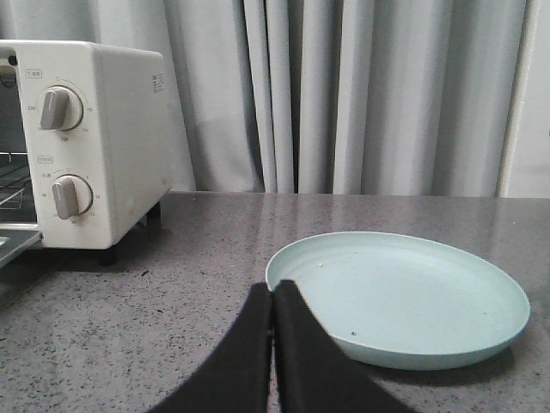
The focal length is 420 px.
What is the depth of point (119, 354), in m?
0.286
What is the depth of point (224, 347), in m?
0.080
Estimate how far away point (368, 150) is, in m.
0.702
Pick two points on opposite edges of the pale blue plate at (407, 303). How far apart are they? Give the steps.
Real span ~ 18.3 cm
Edge pixels: (266, 279), (525, 323)
Span in pixels = sqrt((525 - 266)**2 + (323 - 279)**2) = 263 px
